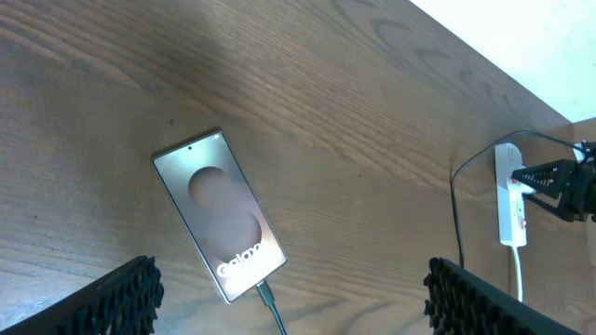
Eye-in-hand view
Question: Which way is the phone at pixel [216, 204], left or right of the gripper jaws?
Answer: left

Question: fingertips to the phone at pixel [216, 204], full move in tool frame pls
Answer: left by 8.5 cm, down by 9.6 cm, forward by 18.9 cm

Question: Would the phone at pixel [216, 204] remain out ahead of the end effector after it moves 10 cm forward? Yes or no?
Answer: yes

